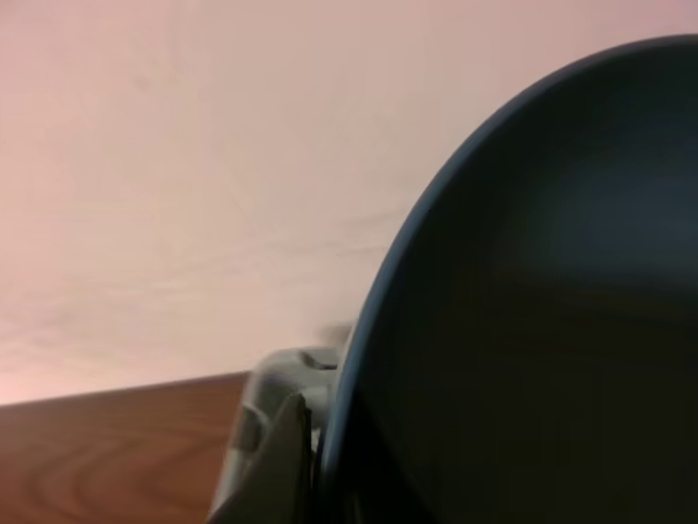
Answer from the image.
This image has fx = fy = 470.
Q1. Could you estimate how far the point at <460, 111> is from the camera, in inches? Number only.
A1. 9.0

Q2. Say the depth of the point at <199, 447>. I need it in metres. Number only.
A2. 0.446

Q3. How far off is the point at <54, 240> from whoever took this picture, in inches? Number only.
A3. 13.3

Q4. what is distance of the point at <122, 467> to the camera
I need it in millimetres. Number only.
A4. 477

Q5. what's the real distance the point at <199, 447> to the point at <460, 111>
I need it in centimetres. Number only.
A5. 38.6

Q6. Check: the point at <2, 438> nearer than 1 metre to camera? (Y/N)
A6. Y.

